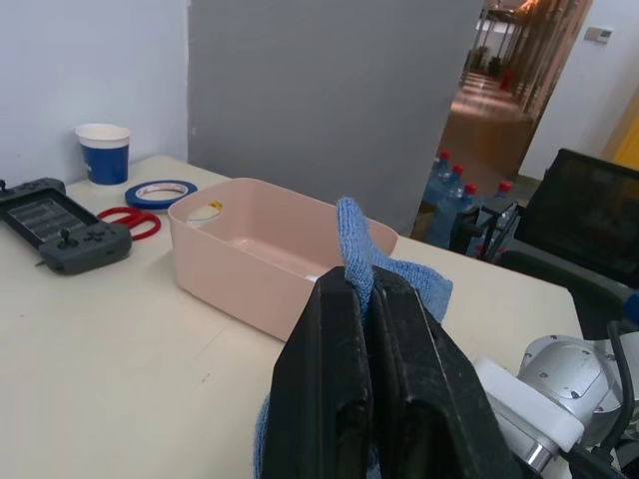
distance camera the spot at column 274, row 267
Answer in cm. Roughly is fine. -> 37 cm.
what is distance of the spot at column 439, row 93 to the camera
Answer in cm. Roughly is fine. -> 80 cm.
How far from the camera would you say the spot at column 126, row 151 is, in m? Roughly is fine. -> 0.65 m.
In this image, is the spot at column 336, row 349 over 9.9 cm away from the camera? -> No.
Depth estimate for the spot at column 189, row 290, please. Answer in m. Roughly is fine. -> 0.45 m.
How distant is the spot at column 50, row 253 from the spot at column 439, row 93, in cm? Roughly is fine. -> 73 cm.
